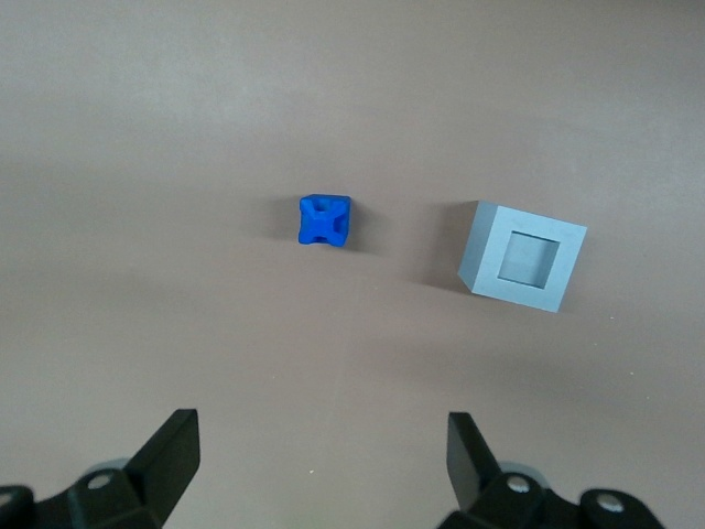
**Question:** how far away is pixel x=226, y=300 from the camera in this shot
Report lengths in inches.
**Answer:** 20.5 in.

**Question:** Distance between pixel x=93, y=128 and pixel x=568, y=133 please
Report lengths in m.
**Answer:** Just about 0.538 m.

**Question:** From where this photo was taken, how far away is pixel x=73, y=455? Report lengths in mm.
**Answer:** I'd say 575 mm.

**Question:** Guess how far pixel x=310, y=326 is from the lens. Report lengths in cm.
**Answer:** Roughly 52.5 cm.

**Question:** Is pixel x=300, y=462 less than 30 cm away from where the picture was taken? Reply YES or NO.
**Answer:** NO

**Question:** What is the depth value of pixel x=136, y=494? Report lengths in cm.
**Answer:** Looks like 10.2 cm.

